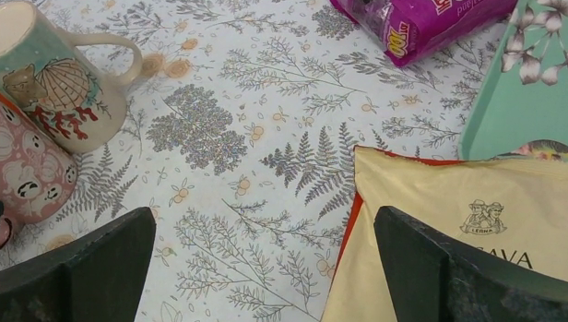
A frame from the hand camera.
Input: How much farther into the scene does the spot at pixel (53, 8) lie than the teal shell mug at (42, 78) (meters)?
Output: 0.228 m
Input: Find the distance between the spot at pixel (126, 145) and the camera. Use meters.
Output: 0.423 m
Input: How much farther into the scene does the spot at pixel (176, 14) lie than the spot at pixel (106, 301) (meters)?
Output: 0.411 m
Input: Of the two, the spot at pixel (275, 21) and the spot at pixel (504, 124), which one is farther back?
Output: the spot at pixel (275, 21)
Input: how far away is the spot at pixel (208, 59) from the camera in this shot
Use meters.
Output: 0.463 m
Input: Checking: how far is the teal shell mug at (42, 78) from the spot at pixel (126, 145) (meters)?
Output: 0.105 m
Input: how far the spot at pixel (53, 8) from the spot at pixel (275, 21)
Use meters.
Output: 0.352 m
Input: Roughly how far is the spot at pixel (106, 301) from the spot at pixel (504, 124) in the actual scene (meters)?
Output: 0.353 m
